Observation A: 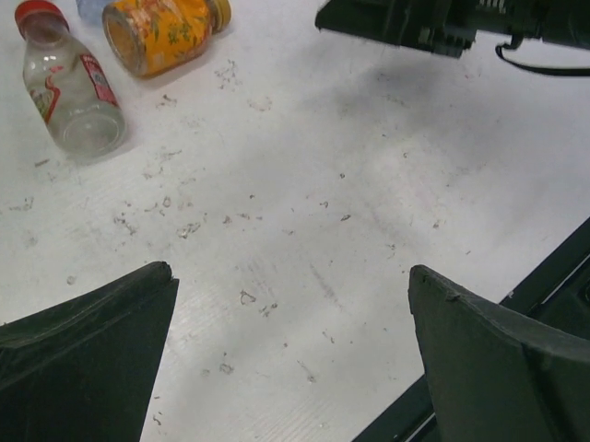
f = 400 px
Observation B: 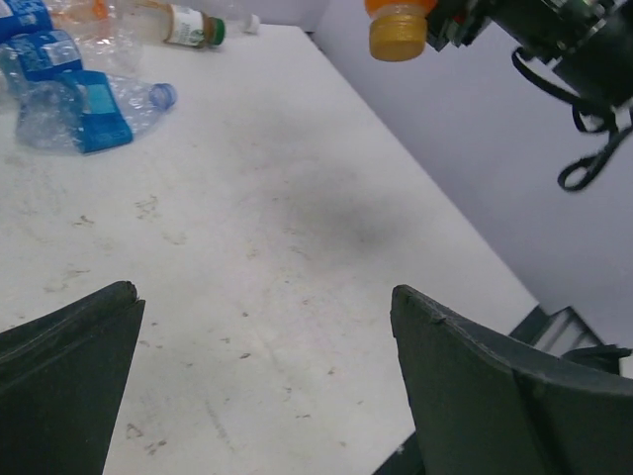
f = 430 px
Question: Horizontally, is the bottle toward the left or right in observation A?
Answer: left

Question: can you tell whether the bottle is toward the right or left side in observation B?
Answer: left

